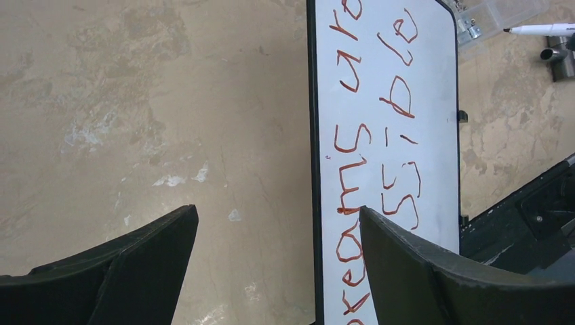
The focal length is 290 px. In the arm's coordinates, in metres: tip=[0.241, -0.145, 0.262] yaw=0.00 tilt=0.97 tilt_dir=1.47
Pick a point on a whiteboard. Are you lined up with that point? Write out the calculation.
Whiteboard: at (384, 50)
Going straight down, the gripper lands at: (256, 205)
Error right in the image ≈ 0.112 m
Error up in the image ≈ 0.151 m
Image right, in the arm's axes = (cos(yaw), sin(yaw)) = (cos(0.00), sin(0.00)) = (1.000, 0.000)
Image up, in the arm's axes = (-sin(yaw), cos(yaw)) = (0.000, 1.000)
Move = error right · image right + error up · image up = 0.112 · (1.000, 0.000) + 0.151 · (0.000, 1.000) = (0.112, 0.151) m
Goal = tip + move = (0.241, -0.145) + (0.112, 0.151) = (0.353, 0.006) m
Length of the move = √(0.112² + 0.151²) = 0.188 m
Lined up (within 0.02 m)? 0.188 ≥ 0.02, so no
